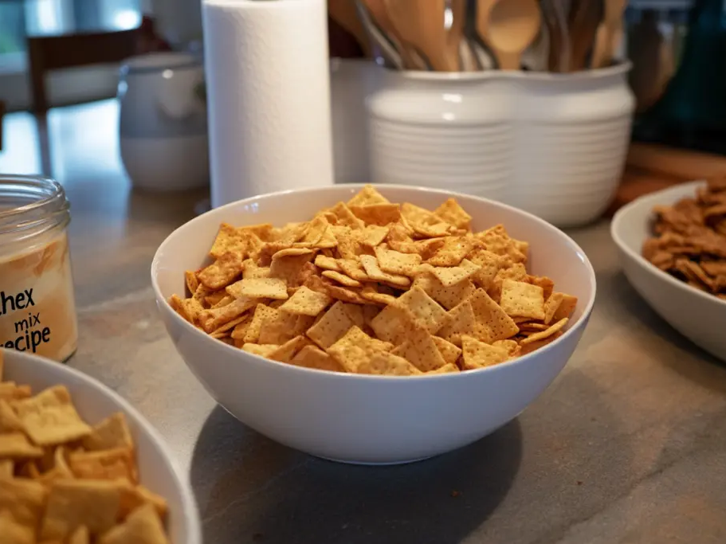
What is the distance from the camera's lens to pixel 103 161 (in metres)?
1.55

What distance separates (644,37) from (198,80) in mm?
795

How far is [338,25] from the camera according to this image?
48.3 inches

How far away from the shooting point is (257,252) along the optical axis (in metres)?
0.70

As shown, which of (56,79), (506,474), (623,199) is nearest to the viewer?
(506,474)

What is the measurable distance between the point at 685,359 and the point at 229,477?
0.51 meters

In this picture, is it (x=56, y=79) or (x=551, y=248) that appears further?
(x=56, y=79)

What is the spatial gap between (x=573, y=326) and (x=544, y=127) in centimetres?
58

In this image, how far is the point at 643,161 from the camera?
4.56 ft

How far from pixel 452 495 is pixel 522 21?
695 mm

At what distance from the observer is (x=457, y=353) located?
591 millimetres

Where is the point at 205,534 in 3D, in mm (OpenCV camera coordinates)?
(-117, 195, 555)

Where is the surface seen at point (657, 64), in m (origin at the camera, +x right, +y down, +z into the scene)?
(0.53, -0.37, 1.33)

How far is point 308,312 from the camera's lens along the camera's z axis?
605 millimetres

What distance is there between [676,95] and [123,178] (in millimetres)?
1097

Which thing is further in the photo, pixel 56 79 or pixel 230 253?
pixel 56 79

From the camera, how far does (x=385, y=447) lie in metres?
0.54

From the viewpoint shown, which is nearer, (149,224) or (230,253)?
(230,253)

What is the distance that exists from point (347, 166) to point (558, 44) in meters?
0.41

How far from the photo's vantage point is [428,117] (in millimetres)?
1035

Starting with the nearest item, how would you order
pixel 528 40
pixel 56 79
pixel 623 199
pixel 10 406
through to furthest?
pixel 10 406, pixel 528 40, pixel 623 199, pixel 56 79

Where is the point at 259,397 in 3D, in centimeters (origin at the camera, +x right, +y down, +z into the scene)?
(-7, 9, 53)

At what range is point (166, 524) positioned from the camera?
0.41m
